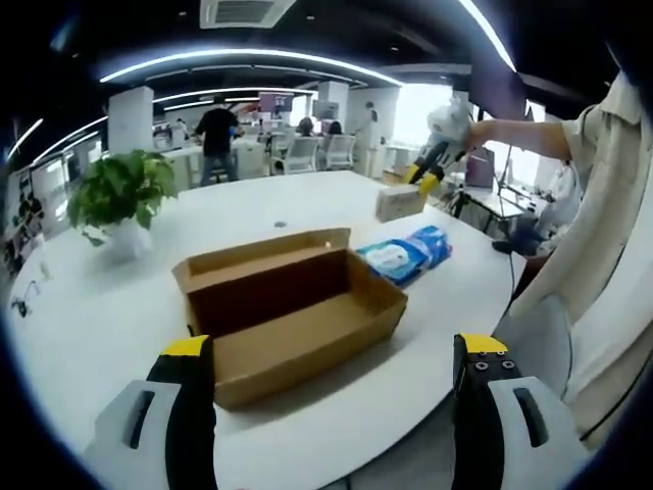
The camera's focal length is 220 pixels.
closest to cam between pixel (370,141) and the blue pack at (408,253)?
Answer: blue pack at (408,253)
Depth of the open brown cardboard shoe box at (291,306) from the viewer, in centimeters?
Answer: 37.0
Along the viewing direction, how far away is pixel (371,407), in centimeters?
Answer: 22.3
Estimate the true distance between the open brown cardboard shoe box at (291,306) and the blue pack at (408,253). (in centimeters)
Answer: 29.6
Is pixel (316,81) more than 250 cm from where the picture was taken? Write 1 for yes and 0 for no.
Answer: 1
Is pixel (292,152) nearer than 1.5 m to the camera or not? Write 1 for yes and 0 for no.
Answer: 0
